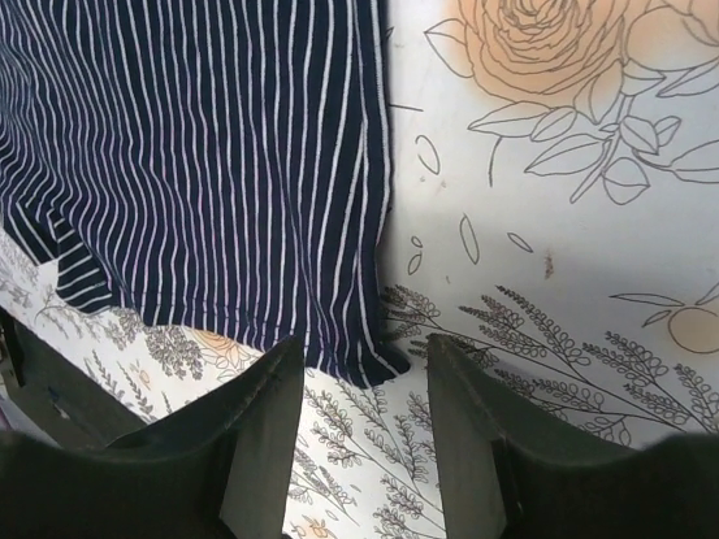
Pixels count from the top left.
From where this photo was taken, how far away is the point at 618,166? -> It's roughly 10.7 centimeters from the lens.
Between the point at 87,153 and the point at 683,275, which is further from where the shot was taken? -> I think the point at 87,153.
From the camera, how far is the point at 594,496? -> Looks like 4.5 centimeters.
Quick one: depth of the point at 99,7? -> That's 19.2 centimeters.
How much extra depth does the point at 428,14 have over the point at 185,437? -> Close to 4.6 centimeters.
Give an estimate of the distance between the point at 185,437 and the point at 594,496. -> I get 5.6 centimeters.
